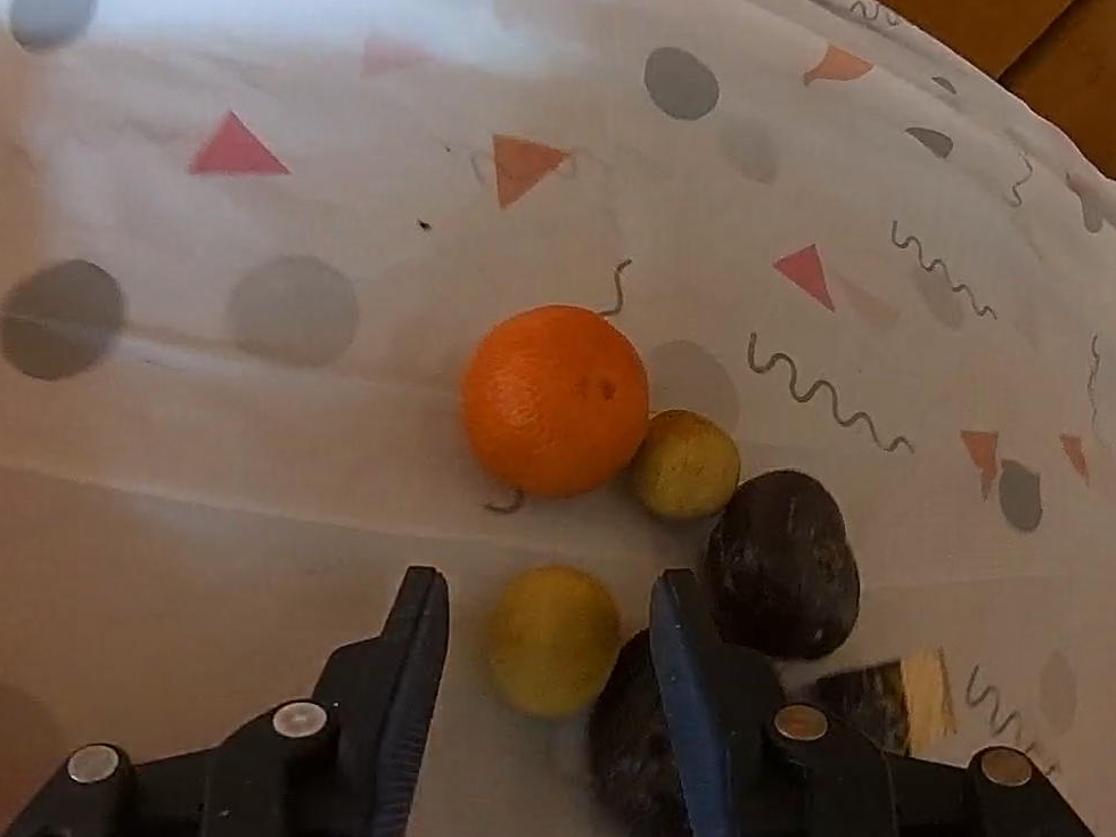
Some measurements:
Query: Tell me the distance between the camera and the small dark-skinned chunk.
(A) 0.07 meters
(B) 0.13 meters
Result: (B)
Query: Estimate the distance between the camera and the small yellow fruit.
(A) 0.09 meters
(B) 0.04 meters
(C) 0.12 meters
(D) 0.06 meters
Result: (C)
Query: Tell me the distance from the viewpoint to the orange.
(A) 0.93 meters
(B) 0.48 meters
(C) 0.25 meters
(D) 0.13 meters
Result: (D)
